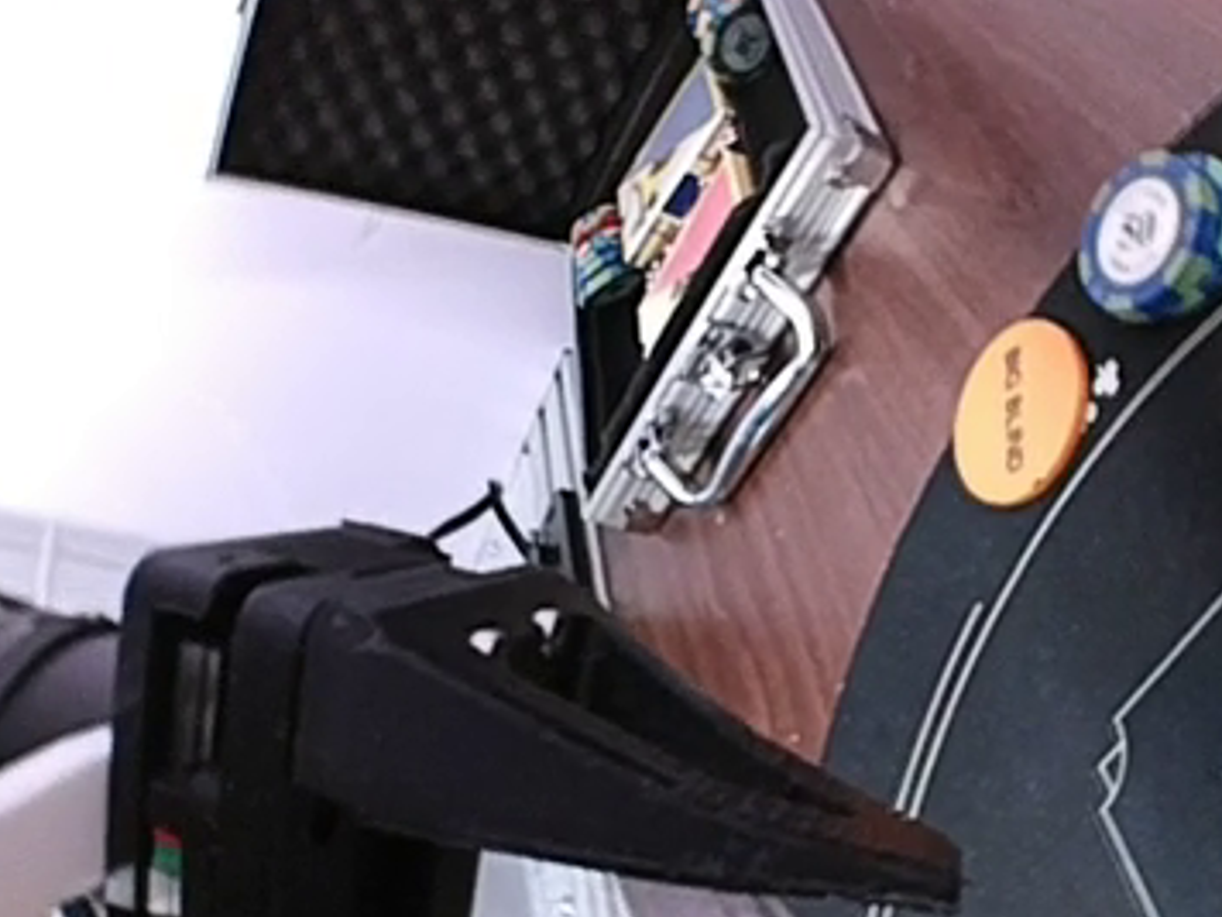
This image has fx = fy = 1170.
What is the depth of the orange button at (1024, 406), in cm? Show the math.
Physical size ≈ 4.7 cm
Opposite edges: (993, 501), (1052, 325)
Size in the image = sqrt((1052 - 993)^2 + (501 - 325)^2) = 186 px
Depth = focal length * physical size / size in the image = 1170 * 4.7 / 186 = 29.6 cm
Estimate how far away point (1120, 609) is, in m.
0.25
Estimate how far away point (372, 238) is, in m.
0.61
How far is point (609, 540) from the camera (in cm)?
55.8
